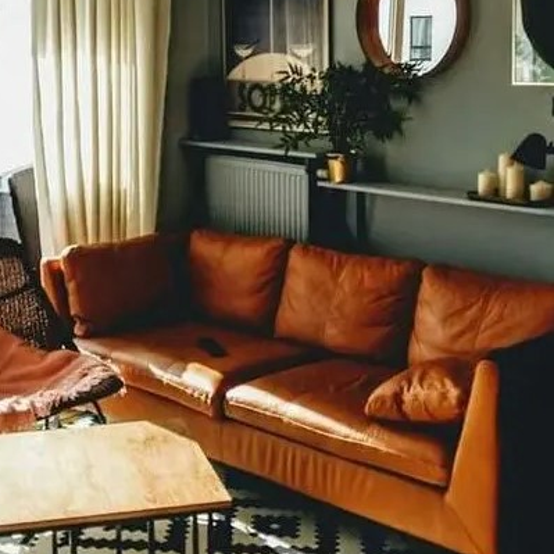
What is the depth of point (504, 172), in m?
4.11
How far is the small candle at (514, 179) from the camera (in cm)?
403.9
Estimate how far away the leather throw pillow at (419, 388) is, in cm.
343.6
